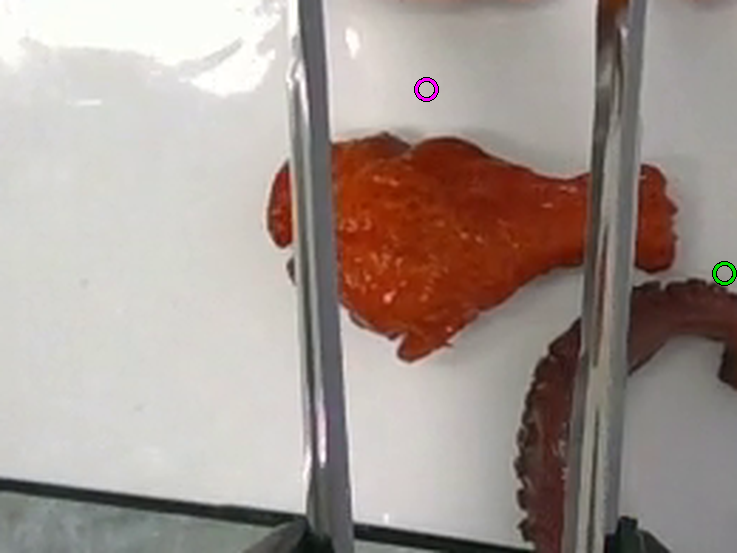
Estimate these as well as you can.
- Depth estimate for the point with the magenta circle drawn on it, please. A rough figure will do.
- 214 millimeters
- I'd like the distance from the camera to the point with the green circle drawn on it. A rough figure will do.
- 207 millimeters
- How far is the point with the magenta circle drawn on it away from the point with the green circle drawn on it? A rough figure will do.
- 66 millimeters
